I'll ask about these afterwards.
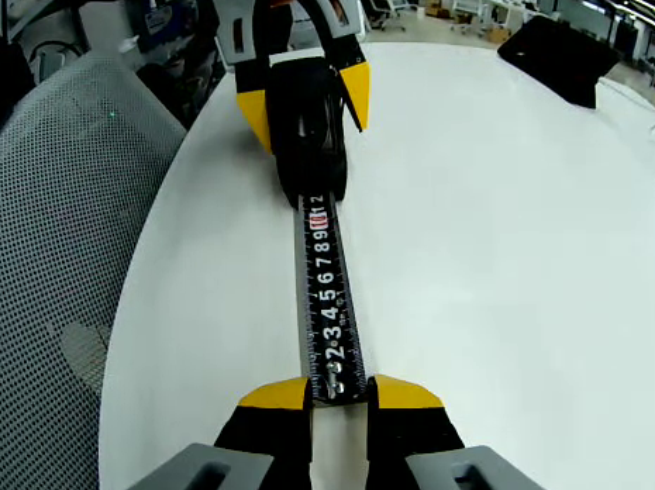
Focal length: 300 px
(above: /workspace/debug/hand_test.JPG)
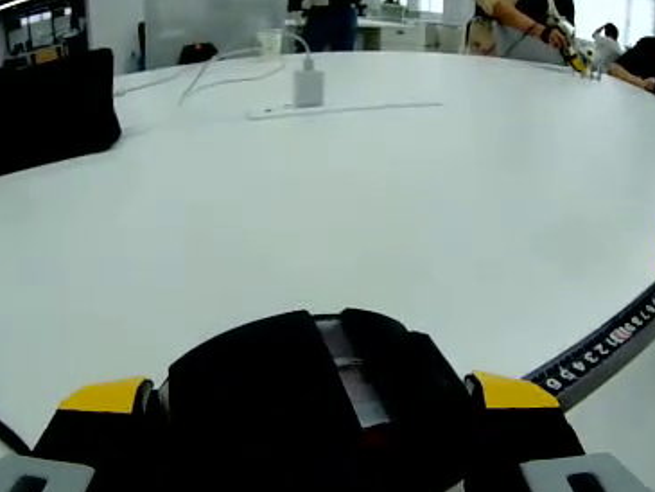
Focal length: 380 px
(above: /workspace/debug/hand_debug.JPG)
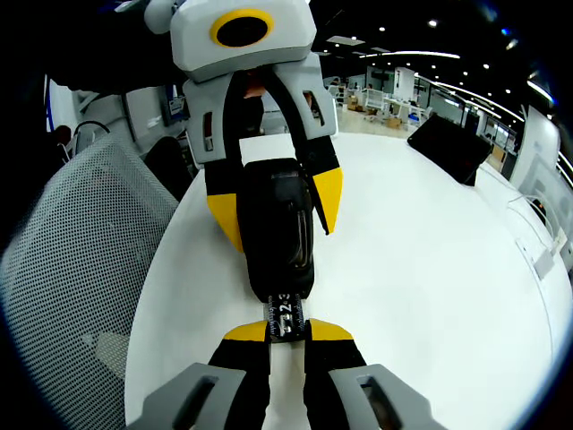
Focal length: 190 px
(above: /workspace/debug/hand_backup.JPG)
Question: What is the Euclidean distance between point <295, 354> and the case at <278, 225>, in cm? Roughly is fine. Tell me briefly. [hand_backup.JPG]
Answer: My estimate is 9cm.

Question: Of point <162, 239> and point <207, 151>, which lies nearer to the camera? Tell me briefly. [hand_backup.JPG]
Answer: Point <207, 151> is nearer the lens.

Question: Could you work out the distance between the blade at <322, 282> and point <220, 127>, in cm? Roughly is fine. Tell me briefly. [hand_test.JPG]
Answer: It comes to 23cm.

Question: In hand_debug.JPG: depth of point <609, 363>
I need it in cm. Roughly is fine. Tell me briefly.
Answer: Somewhere near 15cm.

